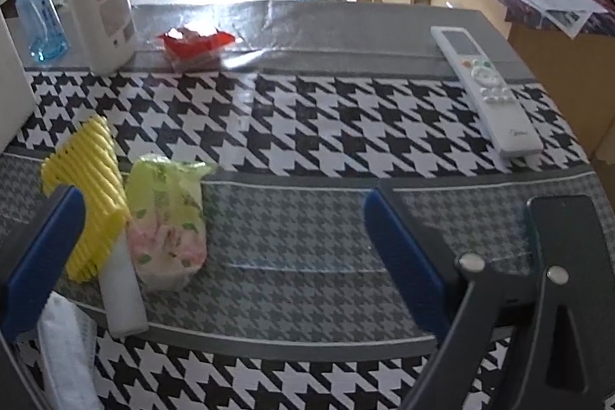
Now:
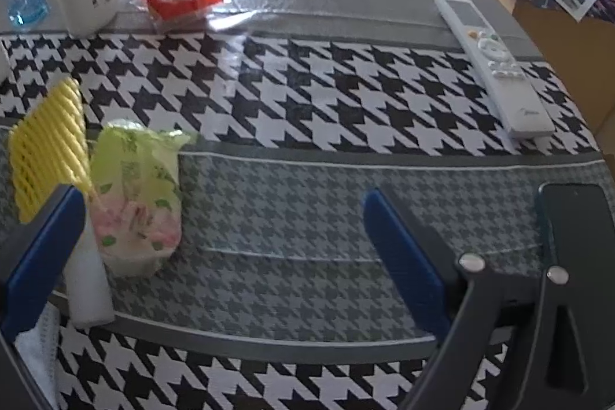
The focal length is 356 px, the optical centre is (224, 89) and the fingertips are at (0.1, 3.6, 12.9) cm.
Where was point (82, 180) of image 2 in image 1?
[121, 207]
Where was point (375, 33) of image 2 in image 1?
[376, 67]
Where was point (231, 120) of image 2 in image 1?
[247, 152]
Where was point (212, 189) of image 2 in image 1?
[231, 213]
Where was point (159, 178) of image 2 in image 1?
[186, 205]
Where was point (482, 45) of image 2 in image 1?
[475, 73]
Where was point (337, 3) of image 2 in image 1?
[340, 38]
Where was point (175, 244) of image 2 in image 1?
[201, 261]
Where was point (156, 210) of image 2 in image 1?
[184, 232]
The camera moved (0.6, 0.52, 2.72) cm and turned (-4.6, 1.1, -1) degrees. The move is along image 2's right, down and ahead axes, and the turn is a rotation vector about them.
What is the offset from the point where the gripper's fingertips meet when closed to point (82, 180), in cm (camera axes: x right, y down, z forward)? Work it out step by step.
Match in image 1: (121, 207)
Lens distortion: too large to triangulate
Depth by eye ≈ 14.5 cm
Right of the camera ≈ -6.3 cm
Down from the camera ≈ 4.0 cm
Offset = (right, down, depth) − fingertips = (-6.3, 4.0, 14.5) − (0.1, 3.6, 12.9) = (-6.4, 0.4, 1.6) cm
Would the fingertips close on that exact spot? no
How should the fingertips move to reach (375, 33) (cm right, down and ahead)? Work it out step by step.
Match in image 1: (376, 67)
Lens distortion: small
With the camera's turn undone = (376, 67) rotated by (4.6, -1.1, 1) degrees = (370, 41)
Disparity in y = 41 − 33 = 8 px, too small to triangulate
Depth by eye ≈ 29.4 cm
Right of the camera ≈ 13.5 cm
Down from the camera ≈ -4.9 cm
Offset = (right, down, depth) − fingertips = (13.5, -4.9, 29.4) − (0.1, 3.6, 12.9) = (13.4, -8.5, 16.5) cm
Would the fingertips close on that exact spot? no
